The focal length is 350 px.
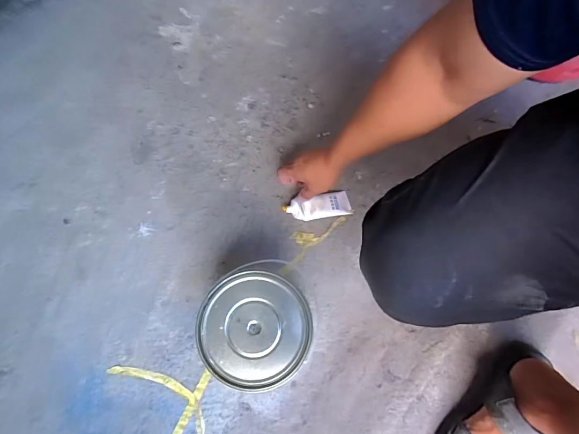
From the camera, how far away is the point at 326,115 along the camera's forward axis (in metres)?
0.757

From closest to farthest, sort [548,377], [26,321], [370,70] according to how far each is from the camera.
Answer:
[548,377], [26,321], [370,70]

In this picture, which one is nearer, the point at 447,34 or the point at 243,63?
the point at 447,34

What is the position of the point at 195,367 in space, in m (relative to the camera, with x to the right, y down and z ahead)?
(-0.165, 0.264, 0.618)

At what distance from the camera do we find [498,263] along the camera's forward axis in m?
0.321

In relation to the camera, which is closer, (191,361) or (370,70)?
(191,361)

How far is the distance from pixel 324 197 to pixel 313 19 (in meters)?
0.477

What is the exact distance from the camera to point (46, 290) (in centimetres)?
65.5

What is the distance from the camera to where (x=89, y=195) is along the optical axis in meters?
0.711

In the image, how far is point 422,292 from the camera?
0.336 m

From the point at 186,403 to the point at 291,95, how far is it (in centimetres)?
63.6

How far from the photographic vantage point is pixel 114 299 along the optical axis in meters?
0.648

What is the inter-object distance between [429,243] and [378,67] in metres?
0.582

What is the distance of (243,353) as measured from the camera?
468mm

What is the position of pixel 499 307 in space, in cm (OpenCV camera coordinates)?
(20.5, 8.8, 34.5)

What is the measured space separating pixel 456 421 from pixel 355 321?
216 millimetres

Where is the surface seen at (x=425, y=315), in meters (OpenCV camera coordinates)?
(0.137, 0.100, 0.356)

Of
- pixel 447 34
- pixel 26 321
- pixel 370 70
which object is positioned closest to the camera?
pixel 447 34

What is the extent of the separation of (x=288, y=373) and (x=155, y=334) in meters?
0.292

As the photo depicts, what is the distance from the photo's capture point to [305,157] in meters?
0.584

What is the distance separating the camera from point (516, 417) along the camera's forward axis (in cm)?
50.9

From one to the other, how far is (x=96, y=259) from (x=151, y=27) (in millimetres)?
559

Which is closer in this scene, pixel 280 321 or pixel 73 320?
pixel 280 321
